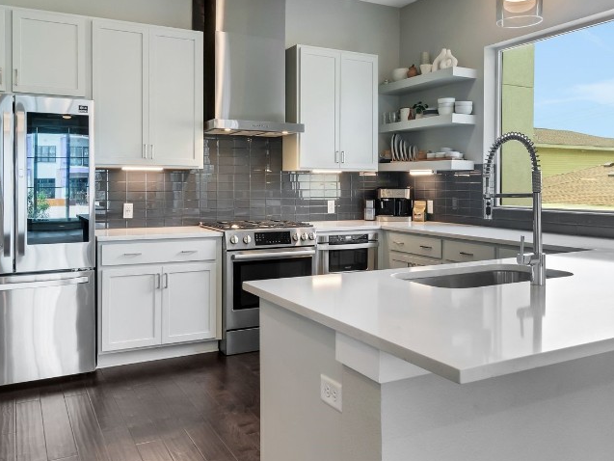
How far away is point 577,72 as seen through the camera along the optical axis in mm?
3915

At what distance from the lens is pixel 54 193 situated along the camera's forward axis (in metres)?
3.59

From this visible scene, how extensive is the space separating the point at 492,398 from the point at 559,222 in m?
2.71

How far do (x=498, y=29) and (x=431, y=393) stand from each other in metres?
3.63

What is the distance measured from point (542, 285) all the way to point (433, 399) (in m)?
0.65

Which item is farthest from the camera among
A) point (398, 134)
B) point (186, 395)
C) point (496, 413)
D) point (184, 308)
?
point (398, 134)

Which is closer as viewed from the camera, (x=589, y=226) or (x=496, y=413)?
(x=496, y=413)

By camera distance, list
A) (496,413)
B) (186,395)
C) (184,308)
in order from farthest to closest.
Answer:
(184,308) → (186,395) → (496,413)

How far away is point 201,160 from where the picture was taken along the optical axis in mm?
4413

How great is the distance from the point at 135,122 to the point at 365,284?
109 inches

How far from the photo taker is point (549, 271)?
7.49ft

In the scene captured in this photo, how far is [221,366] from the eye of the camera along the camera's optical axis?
3970mm

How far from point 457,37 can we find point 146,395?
3621 mm

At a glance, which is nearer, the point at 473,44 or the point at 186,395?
the point at 186,395

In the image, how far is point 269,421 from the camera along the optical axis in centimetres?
198

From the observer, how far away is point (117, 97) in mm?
4054

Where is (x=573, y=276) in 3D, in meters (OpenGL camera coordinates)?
(0.98, -0.17, -2.12)

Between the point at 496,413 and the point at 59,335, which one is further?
the point at 59,335

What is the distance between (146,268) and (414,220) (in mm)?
2417

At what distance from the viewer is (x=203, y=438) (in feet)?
9.31

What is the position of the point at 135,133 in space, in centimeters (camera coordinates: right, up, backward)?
(-121, 69, -413)

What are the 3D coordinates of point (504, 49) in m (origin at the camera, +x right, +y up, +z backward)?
(1.55, 1.42, -4.45)

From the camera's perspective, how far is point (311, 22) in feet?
16.7
